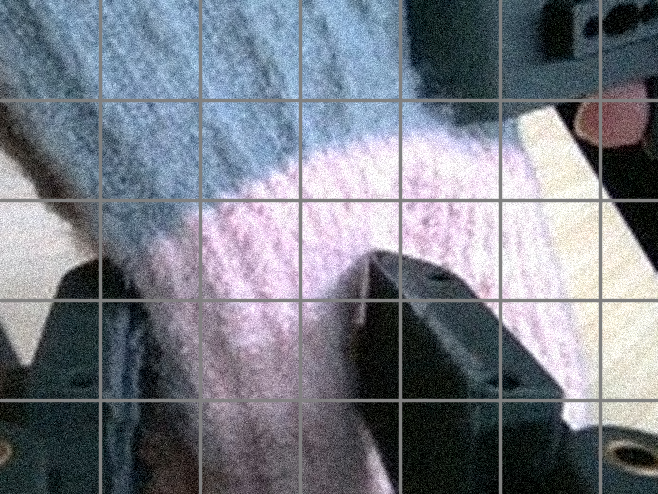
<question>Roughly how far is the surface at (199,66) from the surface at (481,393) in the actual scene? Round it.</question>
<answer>~4 centimeters</answer>
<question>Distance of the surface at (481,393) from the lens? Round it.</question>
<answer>~7 centimeters</answer>
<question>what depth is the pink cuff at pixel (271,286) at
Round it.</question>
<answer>~9 centimeters</answer>
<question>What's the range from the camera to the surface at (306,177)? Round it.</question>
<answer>~9 centimeters</answer>
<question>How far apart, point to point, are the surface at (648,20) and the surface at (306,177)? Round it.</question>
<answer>~7 centimeters</answer>
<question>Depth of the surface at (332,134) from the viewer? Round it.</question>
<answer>~10 centimeters</answer>
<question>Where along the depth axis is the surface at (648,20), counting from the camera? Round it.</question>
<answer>~13 centimeters</answer>
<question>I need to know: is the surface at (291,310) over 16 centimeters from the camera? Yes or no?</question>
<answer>no</answer>
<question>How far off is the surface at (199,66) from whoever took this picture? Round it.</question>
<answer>~9 centimeters</answer>
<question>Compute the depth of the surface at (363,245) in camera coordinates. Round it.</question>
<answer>~10 centimeters</answer>
